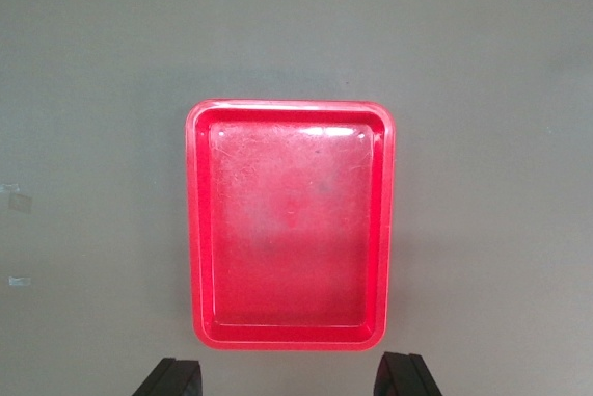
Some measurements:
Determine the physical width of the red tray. I'd put it at 26.2 centimetres.
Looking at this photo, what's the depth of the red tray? 54.3 centimetres from the camera.
